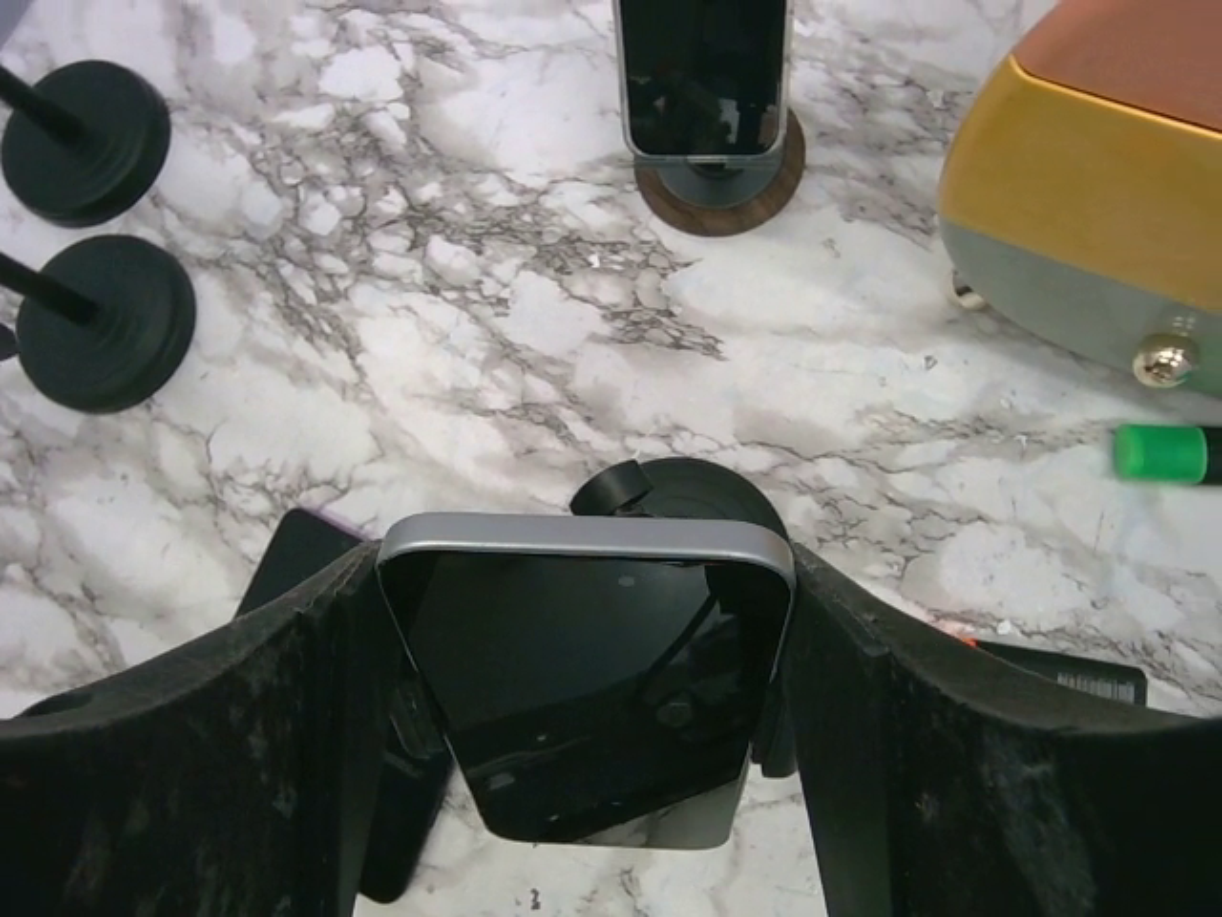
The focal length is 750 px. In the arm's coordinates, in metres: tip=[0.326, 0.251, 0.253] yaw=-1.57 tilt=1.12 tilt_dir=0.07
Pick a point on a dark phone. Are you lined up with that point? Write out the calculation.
Dark phone: pixel (308, 543)
Going straight down, the gripper lands at: (587, 562)
Offset right in the picture ≈ -0.197 m
Offset up in the picture ≈ 0.041 m
Picture right, in the arm's axes = (cos(yaw), sin(yaw)) = (cos(-1.57), sin(-1.57)) = (0.001, -1.000)
Picture up, in the arm's axes = (-sin(yaw), cos(yaw)) = (1.000, 0.001)
Move = offset right * picture right + offset up * picture up = -0.197 * (0.001, -1.000) + 0.041 * (1.000, 0.001) = (0.041, 0.197) m
Target = tip + move = (0.326, 0.251) + (0.041, 0.197) = (0.367, 0.448) m
Length of the move = sqrt(0.041^2 + 0.197^2) = 0.201 m
Lined up (within 0.02 m)? 0.201 >= 0.02, so no
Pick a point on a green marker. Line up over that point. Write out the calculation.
Green marker: pixel (1152, 453)
Going straight down, the gripper lands at: (587, 562)
Offset right in the picture ≈ 0.220 m
Offset up in the picture ≈ 0.065 m
Picture right, in the arm's axes = (cos(yaw), sin(yaw)) = (cos(-1.57), sin(-1.57)) = (0.001, -1.000)
Picture up, in the arm's axes = (-sin(yaw), cos(yaw)) = (1.000, 0.001)
Move = offset right * picture right + offset up * picture up = 0.220 * (0.001, -1.000) + 0.065 * (1.000, 0.001) = (0.065, -0.220) m
Target = tip + move = (0.326, 0.251) + (0.065, -0.220) = (0.391, 0.031) m
Length of the move = sqrt(0.065^2 + (-0.220)^2) = 0.229 m
Already lined up (within 0.02 m)? 0.229 >= 0.02, so no
